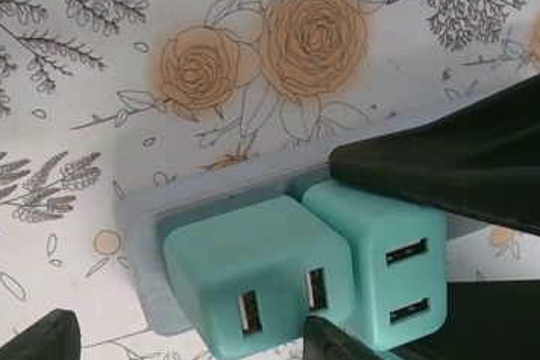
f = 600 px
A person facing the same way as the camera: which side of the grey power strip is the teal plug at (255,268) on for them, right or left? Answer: Right.
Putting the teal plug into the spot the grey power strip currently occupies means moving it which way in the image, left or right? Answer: Left.
